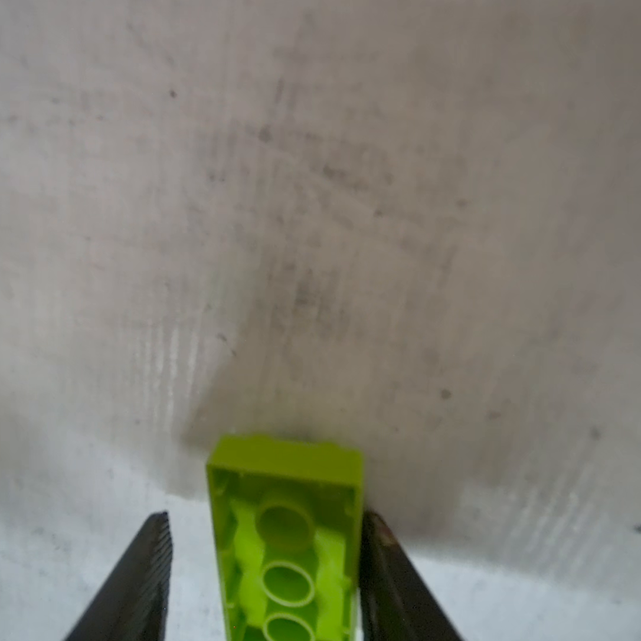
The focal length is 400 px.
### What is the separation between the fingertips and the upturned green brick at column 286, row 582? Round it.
Around 1 cm.

